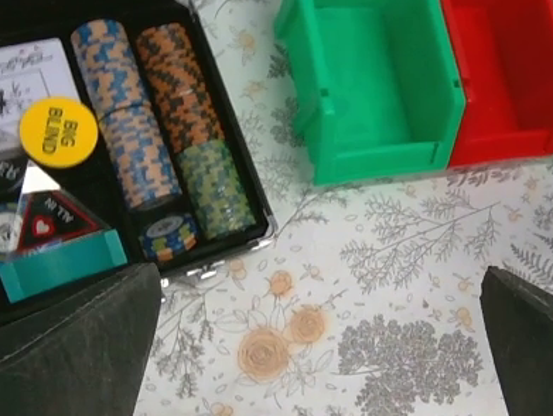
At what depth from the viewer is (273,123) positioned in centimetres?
47.0

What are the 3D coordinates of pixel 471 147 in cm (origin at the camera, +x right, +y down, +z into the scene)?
(16.8, -5.2, 46.4)

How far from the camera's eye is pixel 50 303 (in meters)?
0.363

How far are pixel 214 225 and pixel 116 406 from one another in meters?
0.273

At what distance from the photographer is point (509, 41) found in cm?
52.5

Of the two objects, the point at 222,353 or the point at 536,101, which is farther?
the point at 536,101

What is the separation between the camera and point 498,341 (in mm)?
132

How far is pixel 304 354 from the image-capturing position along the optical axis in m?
0.432

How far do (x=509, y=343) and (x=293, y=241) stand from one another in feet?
1.083

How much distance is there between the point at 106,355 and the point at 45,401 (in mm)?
25

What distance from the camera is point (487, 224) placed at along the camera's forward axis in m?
0.497

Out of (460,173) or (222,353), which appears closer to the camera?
(222,353)

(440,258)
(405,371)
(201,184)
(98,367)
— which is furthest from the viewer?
(440,258)

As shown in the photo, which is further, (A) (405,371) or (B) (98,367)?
(A) (405,371)

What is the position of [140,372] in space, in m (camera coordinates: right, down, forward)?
(-0.034, 0.041, 0.141)

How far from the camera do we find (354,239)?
18.25 inches

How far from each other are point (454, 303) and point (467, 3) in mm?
293

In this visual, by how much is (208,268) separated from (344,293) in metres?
0.112

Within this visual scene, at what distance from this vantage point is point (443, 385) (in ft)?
1.481

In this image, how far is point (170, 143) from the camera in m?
0.414

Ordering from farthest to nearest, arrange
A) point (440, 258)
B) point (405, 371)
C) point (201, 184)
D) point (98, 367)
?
point (440, 258), point (405, 371), point (201, 184), point (98, 367)

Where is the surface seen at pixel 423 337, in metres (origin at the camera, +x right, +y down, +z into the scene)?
(0.124, 0.109, 0.457)

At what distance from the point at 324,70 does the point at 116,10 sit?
162mm
